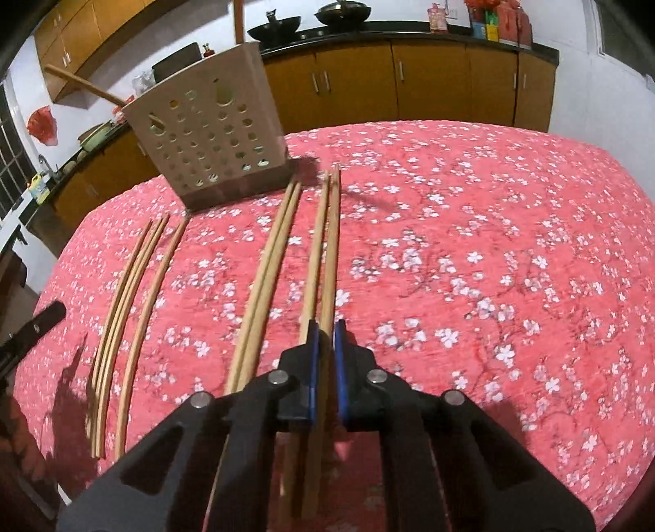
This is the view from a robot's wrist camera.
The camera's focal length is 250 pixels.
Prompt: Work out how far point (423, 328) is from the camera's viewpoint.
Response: Depth: 0.127 metres.

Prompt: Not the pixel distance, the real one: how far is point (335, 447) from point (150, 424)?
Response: Looks like 0.123 metres.

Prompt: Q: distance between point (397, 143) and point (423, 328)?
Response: Roughly 0.223 metres.

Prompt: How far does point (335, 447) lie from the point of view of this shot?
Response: About 0.098 metres from the camera.

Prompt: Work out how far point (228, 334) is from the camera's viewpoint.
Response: About 0.147 metres.

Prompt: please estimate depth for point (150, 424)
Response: 0.111 metres or so.

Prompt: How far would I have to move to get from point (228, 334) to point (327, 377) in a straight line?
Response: Looks like 0.071 metres.

